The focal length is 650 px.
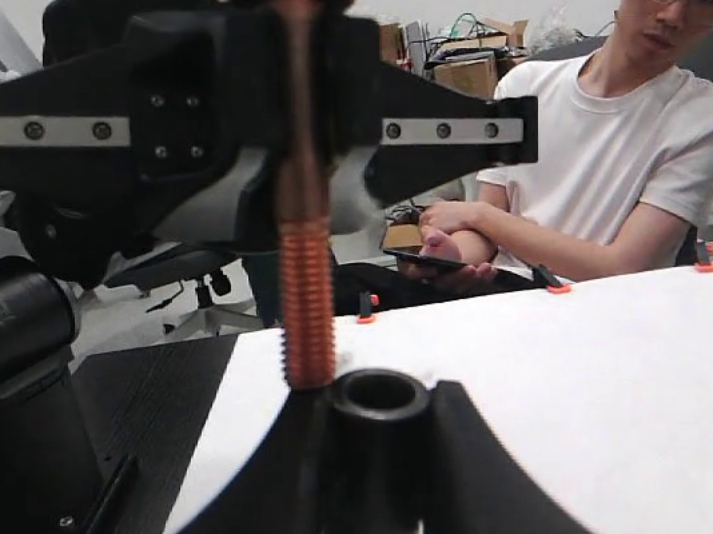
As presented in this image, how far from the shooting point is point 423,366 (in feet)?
1.803

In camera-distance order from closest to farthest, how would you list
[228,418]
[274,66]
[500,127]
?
[274,66] → [500,127] → [228,418]

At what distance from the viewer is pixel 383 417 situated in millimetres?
105

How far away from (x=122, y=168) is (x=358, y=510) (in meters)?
0.084

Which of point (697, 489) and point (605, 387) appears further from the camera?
point (605, 387)

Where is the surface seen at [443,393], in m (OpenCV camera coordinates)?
(0.015, 0.022, 0.113)

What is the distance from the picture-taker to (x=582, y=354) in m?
0.527

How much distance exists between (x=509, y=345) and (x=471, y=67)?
5.300ft

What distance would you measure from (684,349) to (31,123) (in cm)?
50.7

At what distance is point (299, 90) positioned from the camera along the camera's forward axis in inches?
4.37

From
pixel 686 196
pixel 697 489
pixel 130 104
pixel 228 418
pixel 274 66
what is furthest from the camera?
pixel 686 196

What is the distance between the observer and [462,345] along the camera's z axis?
575 mm

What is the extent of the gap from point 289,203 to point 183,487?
0.383 m

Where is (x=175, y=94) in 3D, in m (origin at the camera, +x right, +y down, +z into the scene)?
(-0.037, -0.035, 0.132)

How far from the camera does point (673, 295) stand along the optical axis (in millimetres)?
604

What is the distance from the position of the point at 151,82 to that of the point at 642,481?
1.181 ft

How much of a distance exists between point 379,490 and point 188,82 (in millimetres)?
87

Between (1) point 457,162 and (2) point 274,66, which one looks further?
(1) point 457,162

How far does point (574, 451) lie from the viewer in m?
0.412

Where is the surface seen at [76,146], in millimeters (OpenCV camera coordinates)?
(-57, -25, 135)

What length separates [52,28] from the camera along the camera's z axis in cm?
21.5

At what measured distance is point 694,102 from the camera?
2.928 ft

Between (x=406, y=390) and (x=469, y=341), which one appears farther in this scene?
(x=469, y=341)
